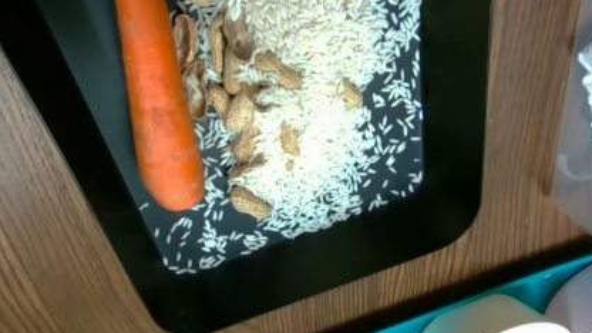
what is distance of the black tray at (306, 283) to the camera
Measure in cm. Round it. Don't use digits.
Twenty-six centimetres.
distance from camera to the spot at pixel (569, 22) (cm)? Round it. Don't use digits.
Twenty-seven centimetres.
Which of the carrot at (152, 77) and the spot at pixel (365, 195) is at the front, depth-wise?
The carrot at (152, 77).
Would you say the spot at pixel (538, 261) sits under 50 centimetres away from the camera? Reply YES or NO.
YES.
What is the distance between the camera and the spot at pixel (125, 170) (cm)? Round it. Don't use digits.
Twenty-two centimetres.
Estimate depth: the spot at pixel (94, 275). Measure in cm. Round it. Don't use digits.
Twenty-five centimetres.
